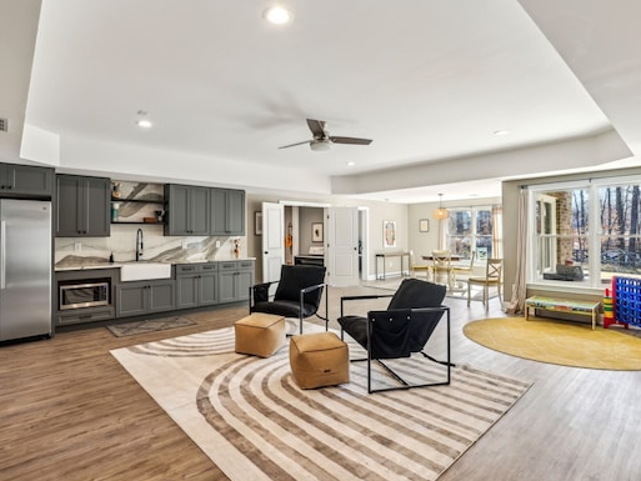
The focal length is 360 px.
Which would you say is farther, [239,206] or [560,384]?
[239,206]

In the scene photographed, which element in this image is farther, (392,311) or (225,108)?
(225,108)

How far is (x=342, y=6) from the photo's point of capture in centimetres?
205

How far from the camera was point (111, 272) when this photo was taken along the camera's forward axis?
5.15m

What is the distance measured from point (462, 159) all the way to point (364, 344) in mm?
4395

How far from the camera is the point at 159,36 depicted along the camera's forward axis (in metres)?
2.32

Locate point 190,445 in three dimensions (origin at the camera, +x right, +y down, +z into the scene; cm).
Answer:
(-82, 129, 226)

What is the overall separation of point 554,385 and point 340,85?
10.5ft

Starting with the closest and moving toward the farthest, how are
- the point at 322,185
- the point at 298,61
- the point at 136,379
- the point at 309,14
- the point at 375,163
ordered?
the point at 309,14, the point at 298,61, the point at 136,379, the point at 375,163, the point at 322,185

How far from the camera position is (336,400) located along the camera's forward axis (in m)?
2.86

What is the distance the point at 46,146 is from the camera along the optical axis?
4.30m

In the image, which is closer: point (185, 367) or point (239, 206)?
point (185, 367)

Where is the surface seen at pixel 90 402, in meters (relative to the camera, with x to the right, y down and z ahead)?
(-1.82, 1.28, 2.79)

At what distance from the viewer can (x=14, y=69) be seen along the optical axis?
196 cm

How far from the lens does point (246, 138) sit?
476 centimetres

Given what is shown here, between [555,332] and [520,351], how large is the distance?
1.27m

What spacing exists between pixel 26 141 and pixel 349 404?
4.53 meters

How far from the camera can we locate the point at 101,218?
5261mm

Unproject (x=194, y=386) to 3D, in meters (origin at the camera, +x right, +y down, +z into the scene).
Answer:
(-1.09, 1.25, 3.08)

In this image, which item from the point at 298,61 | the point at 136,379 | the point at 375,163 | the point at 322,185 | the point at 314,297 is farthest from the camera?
the point at 322,185

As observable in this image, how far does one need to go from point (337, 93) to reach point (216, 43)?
125cm

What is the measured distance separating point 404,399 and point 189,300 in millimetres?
4162

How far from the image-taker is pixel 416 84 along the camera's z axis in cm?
316
